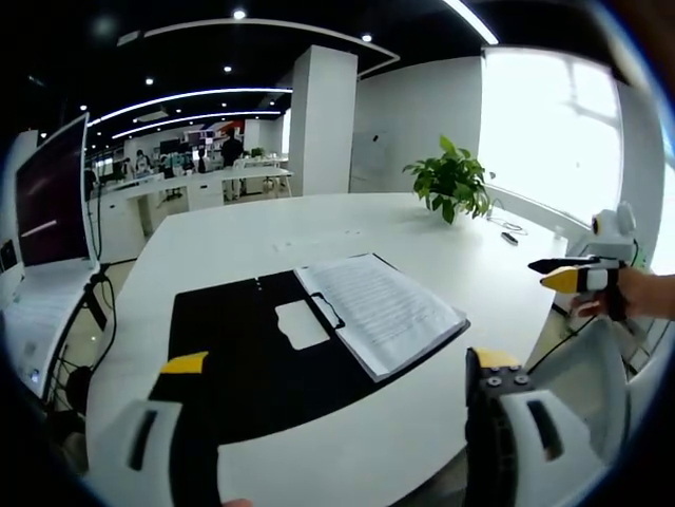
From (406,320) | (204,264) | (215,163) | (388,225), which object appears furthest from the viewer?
(215,163)

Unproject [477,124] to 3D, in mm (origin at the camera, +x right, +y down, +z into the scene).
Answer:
(1598, -1502, 1895)

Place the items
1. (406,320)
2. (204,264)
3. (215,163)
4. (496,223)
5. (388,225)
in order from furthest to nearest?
(215,163), (496,223), (388,225), (204,264), (406,320)

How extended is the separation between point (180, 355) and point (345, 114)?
3231mm

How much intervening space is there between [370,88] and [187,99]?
4.652 meters

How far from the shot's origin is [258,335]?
0.311 meters

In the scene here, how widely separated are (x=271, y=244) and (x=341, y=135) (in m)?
2.744

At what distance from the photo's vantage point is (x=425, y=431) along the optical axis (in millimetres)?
181

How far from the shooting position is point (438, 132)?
237.7cm

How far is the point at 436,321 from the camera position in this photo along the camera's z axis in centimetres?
33.7

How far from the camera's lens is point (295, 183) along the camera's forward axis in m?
3.002

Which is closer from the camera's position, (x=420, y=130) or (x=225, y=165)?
(x=420, y=130)

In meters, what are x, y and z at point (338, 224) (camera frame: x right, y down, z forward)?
(-0.007, -0.102, 0.787)

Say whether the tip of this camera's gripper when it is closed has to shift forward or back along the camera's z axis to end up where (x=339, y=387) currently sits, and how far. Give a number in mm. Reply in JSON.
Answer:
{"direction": "forward", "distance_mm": 128}

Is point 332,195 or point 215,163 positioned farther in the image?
point 215,163

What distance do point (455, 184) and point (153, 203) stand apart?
3.629m

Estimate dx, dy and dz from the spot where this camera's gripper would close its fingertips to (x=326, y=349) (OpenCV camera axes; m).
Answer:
(-0.023, 0.080, 0.184)

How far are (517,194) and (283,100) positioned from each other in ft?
21.548

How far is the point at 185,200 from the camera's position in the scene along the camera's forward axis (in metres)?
4.087

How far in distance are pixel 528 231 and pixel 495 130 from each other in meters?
1.536

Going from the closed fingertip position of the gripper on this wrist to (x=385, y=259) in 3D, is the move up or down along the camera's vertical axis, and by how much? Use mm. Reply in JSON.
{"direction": "up", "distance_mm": 43}

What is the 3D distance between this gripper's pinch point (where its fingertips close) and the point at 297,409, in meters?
0.164

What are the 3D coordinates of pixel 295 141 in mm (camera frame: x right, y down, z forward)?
(-619, -1570, 2790)

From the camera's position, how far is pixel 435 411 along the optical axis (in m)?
0.205

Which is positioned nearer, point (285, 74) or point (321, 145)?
point (321, 145)

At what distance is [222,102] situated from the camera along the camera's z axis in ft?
15.228

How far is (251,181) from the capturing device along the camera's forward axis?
449.4 cm
